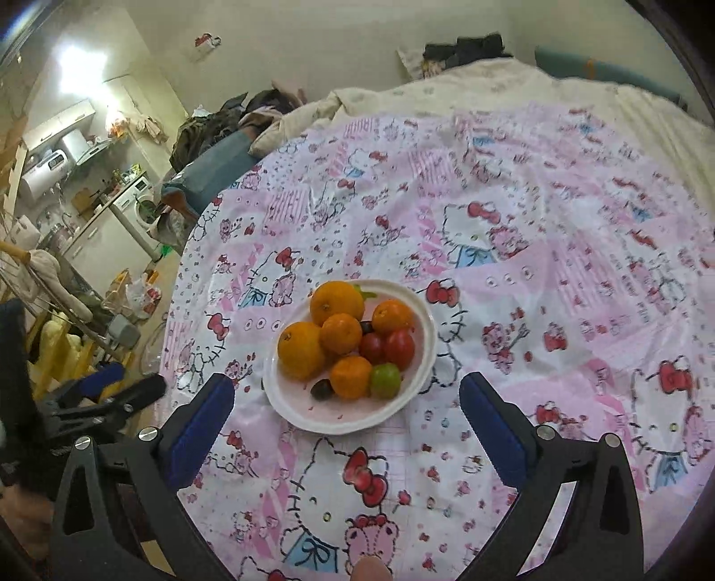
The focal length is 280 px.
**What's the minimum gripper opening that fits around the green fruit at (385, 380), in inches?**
Around 1.1 inches

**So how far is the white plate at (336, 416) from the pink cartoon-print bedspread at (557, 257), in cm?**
Around 30.6 centimeters

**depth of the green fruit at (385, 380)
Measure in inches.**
Around 9.6 inches

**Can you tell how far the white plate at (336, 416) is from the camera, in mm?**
Around 254 millimeters

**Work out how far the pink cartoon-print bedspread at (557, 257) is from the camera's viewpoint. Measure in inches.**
Around 9.9 inches

